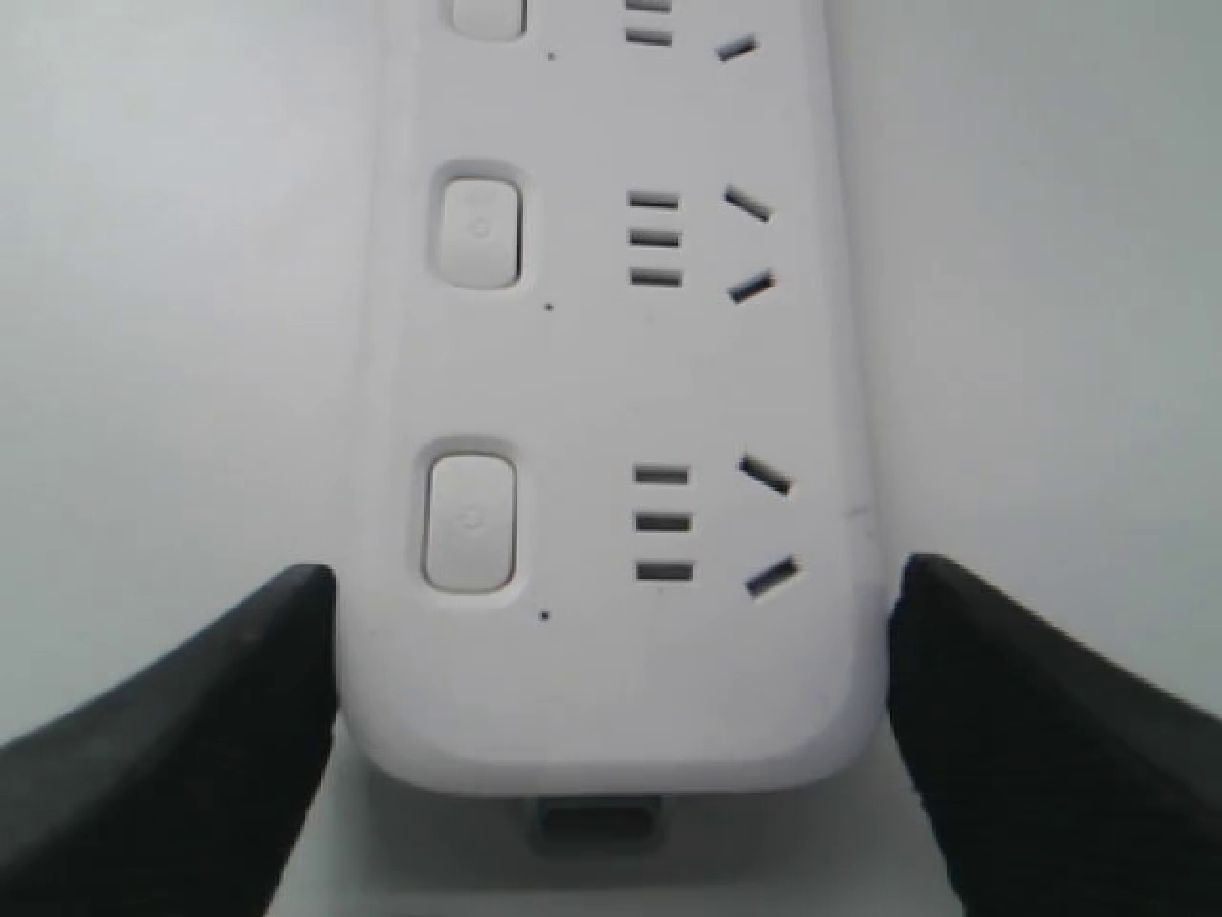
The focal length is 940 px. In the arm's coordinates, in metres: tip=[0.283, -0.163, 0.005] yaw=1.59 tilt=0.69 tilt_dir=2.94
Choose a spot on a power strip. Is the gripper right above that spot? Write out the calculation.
Power strip: pixel (613, 591)
Spot straight below the gripper: (620, 666)
Gap right in the picture ~ -0.002 m
Gap up in the picture ~ 0.009 m
Picture right, in the arm's axes = (cos(yaw), sin(yaw)) = (cos(1.59), sin(1.59)) = (-0.019, 1.000)
Picture up, in the arm's axes = (-sin(yaw), cos(yaw)) = (-1.000, -0.019)
Move = gap right * picture right + gap up * picture up = -0.002 * (-0.019, 1.000) + 0.009 * (-1.000, -0.019) = (-0.009, -0.002) m
Goal = tip + move = (0.283, -0.163) + (-0.009, -0.002) = (0.274, -0.165) m
Distance to move = sqrt((-0.009)**2 + (-0.002)**2) = 0.009 m
Lined up (within 0.02 m)? 0.009 < 0.02, so yes
